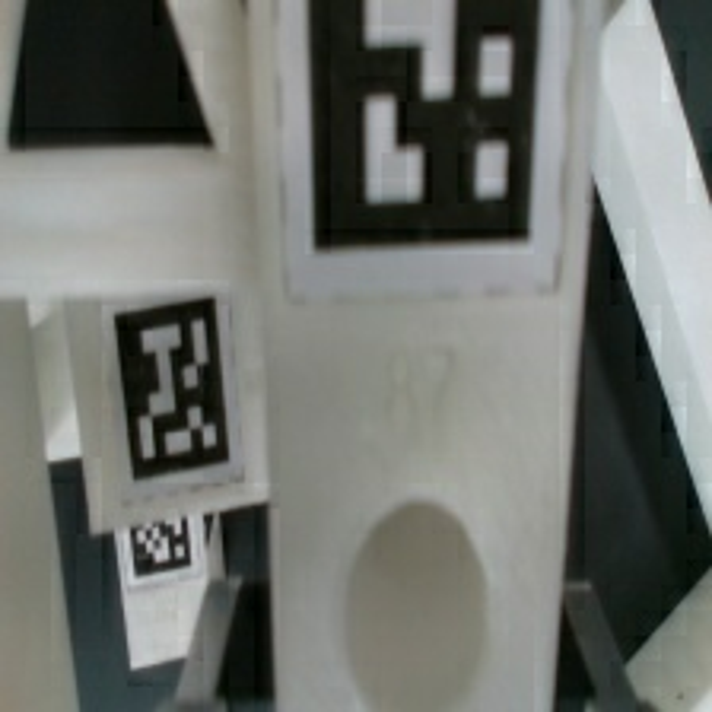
Question: Which one is less deep in the scene, the point at (605,408) or the point at (615,173)? Answer in JSON.
Answer: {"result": "point at (615,173)"}

Question: Which one is less deep in the scene, the point at (681,287) or the point at (599,274)? Answer in JSON.
Answer: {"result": "point at (681,287)"}

Question: How far back from the lens is the point at (615,217)? [centimeters] Answer in JSON.
Answer: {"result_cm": 19.7}

Question: In this image, is the point at (646,328) over 9 cm away from the camera? Answer in JSON.
Answer: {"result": true}

Question: What's the distance from my viewpoint to the point at (217,538)? [centimeters] Answer in JSON.
Answer: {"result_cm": 21.0}

